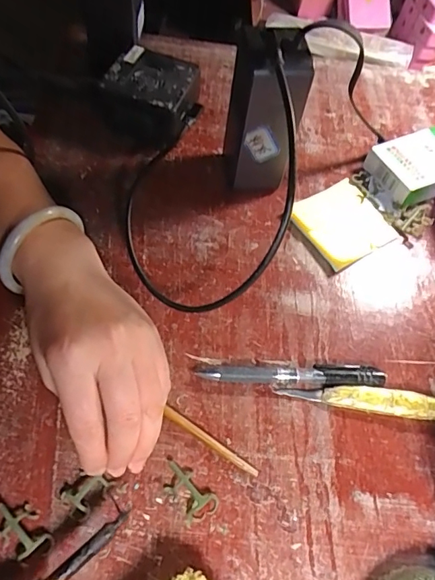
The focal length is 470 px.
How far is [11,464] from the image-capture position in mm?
301

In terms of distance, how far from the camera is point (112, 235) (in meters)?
0.402

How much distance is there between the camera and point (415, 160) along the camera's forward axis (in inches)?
17.37

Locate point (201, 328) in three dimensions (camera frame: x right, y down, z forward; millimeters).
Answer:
(-12, 30, 363)

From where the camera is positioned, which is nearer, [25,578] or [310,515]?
[25,578]

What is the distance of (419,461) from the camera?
32.5cm

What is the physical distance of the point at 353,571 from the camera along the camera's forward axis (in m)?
0.287

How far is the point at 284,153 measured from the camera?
0.400 m

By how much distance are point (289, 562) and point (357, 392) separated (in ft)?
0.400

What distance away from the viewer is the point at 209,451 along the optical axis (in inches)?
12.43

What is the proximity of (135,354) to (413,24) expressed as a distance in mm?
566

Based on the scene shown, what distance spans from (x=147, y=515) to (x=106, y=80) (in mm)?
367

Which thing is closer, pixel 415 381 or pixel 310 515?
pixel 310 515

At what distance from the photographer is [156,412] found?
0.283 m

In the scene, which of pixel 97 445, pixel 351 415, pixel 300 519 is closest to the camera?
pixel 97 445

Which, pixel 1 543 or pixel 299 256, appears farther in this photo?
pixel 299 256

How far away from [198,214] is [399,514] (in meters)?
0.280

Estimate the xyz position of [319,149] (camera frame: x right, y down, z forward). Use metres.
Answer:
(0.105, -0.145, 0.479)

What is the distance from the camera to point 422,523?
30.5cm

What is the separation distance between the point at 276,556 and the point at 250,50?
34.4cm

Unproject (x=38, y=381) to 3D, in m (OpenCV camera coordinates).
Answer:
(-0.127, 0.065, 0.329)

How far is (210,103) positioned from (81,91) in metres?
0.134

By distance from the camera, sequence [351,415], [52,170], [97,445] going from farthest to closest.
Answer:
1. [52,170]
2. [351,415]
3. [97,445]
